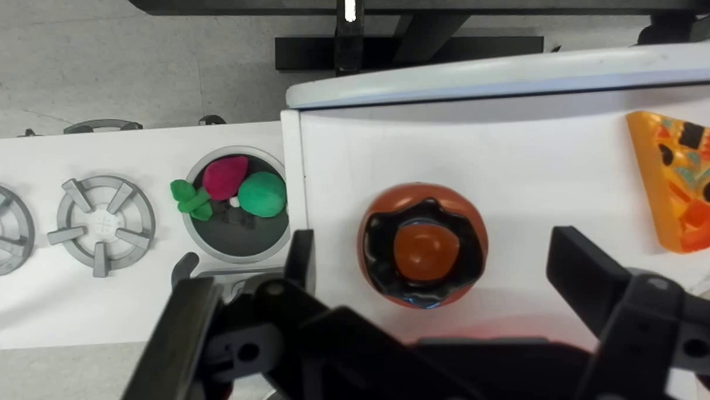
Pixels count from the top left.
Q: How much distance separates the camera from pixel 502,352, in centimetres? Roughly is fine.
A: 9 cm.
Q: Tell me the distance between the camera and pixel 144,69. [centimetres] Roughly is fine.
A: 101 cm.
Q: How far back is pixel 60,312 relative to pixel 521,150, as seen by the camera, in centimetres? Roughly is fine.
A: 42 cm.
Q: Camera distance of pixel 305,173, in centimetres? Roughly is fine.
A: 21 cm.
Q: Tell me how far it is between pixel 574,322 and the white box @ 345,145. [centimetres] Roughly is fine.
A: 15 cm.
Q: In this picture, how far from the camera is the white box @ 345,145, in centimetres? Roughly is fine.
A: 21 cm.
Q: Camera distance of pixel 574,322, in centimetres? Roughly is fine.
A: 22 cm.
